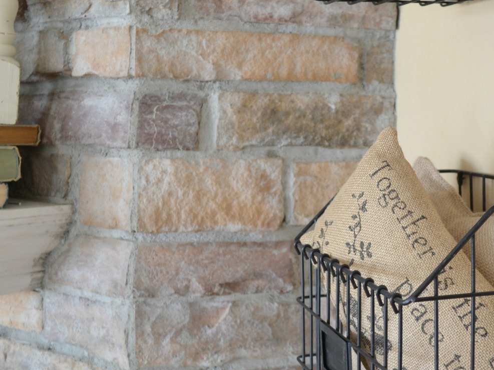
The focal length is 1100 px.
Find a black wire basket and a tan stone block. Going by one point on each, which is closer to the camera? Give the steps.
Black wire basket: pixel (380, 368), depth ≈ 108.7 cm
Tan stone block: pixel (245, 56), depth ≈ 150.6 cm
Compare the depths: 108.7 < 150.6
Closer to the camera: black wire basket
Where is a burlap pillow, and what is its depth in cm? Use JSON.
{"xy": [400, 261], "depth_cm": 113.0}
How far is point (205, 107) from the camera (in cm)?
148.1
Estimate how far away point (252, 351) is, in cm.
149.5
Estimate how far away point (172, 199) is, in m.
1.46
